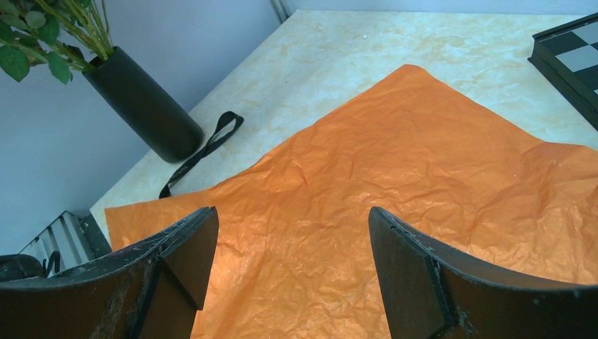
distance, fingertips to the orange paper @ (412, 152)	305 millimeters
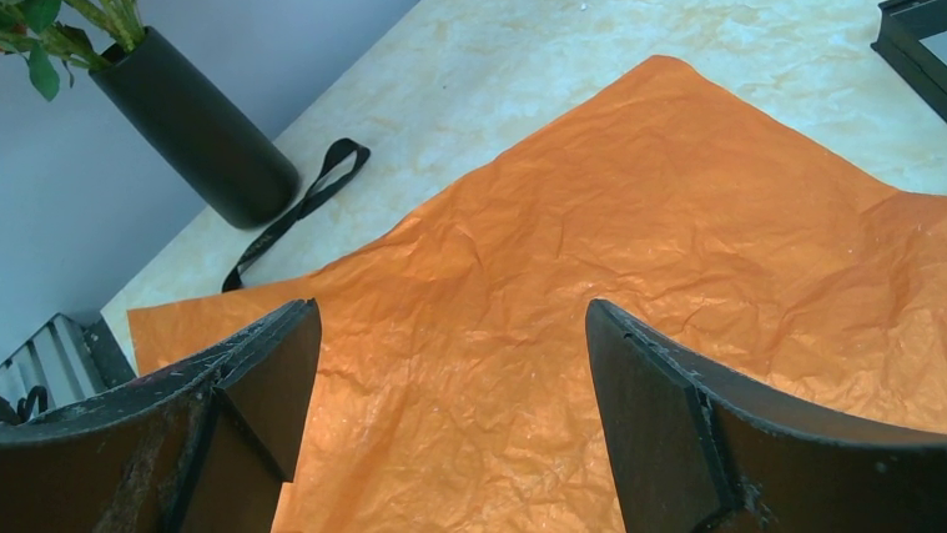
distance, fingertips to the orange paper @ (670, 207)	310 millimeters
